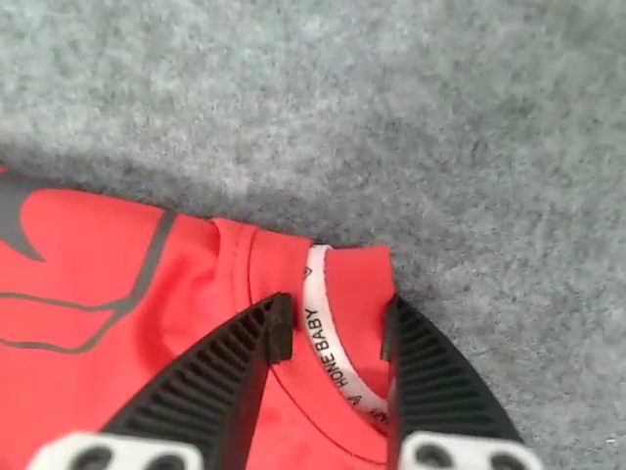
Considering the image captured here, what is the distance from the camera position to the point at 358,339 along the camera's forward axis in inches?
4.95

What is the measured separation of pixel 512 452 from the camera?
73 mm

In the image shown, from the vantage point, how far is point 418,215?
0.14m

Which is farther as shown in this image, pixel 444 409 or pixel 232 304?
pixel 232 304

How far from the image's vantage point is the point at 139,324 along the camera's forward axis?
5.12 inches

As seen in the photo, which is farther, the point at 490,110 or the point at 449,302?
the point at 449,302

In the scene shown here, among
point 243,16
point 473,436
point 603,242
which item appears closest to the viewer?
point 473,436

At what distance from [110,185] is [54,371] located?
0.198ft

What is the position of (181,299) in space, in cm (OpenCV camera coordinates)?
(-4.2, 1.9, 13.0)

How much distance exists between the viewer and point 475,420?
8.3 centimetres

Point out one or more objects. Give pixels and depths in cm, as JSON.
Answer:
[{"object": "collar", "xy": [316, 295], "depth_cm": 12.5}]

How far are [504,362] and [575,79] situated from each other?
0.10 m

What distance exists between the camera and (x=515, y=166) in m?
0.14

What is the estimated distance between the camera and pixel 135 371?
5.26 inches

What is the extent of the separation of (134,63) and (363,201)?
7.8cm

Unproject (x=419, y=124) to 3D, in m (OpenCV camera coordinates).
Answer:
(0.029, -0.033, 0.132)

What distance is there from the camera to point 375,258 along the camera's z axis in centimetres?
12.7

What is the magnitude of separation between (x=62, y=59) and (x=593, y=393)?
0.21 metres
